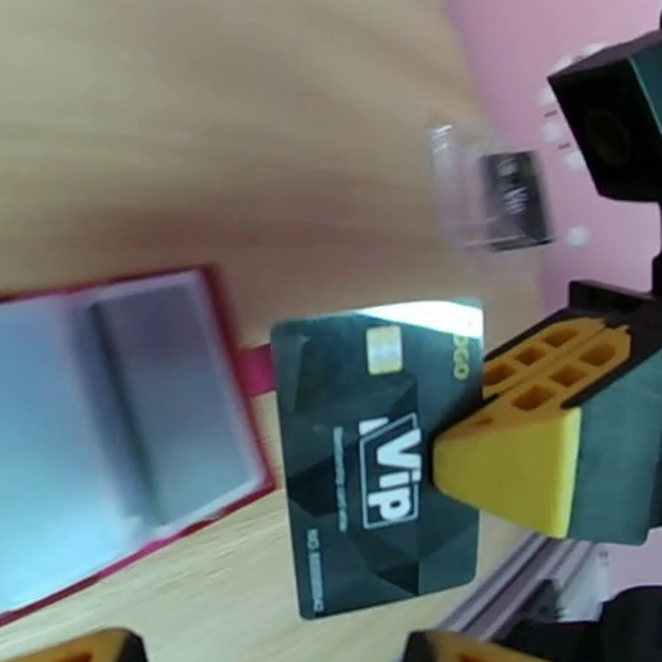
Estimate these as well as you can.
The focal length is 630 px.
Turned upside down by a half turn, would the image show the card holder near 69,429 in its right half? yes
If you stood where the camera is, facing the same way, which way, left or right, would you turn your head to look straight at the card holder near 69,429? left
